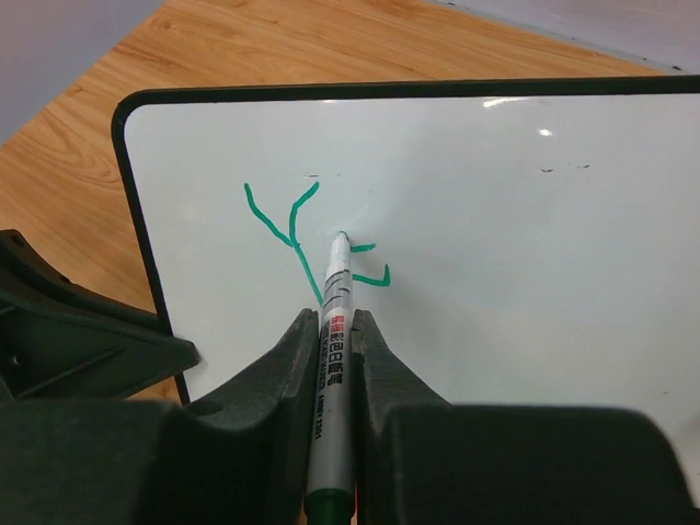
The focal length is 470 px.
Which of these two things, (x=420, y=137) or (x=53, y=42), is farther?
(x=53, y=42)

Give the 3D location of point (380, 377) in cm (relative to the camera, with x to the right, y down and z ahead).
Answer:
(0.6, 2.2, 9.0)

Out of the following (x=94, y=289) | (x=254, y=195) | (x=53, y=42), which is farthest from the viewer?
(x=53, y=42)

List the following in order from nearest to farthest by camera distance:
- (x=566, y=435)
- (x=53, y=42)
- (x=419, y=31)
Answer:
(x=566, y=435)
(x=419, y=31)
(x=53, y=42)

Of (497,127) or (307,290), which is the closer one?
(497,127)

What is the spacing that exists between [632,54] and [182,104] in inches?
16.60

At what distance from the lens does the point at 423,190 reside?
0.18 meters

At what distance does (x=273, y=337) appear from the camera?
22.8cm

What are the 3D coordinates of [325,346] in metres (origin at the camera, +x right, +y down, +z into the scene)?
(-0.006, 0.020, 0.113)

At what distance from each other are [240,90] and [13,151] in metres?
0.43

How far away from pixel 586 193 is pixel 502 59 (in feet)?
1.04

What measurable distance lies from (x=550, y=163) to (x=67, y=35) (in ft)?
1.90

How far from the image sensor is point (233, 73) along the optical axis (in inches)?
19.01

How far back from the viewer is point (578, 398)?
20.6 cm

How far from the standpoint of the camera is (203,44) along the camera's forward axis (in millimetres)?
511

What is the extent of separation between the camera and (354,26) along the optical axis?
1.602 feet

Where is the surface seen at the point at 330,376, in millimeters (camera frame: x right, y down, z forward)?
(-4, 24, 101)

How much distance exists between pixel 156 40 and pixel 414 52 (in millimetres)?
294

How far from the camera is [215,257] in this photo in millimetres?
216

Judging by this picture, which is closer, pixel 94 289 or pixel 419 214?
pixel 419 214

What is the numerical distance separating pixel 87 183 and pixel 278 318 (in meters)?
0.32

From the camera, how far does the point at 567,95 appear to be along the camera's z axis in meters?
0.16

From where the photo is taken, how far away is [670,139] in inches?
6.16
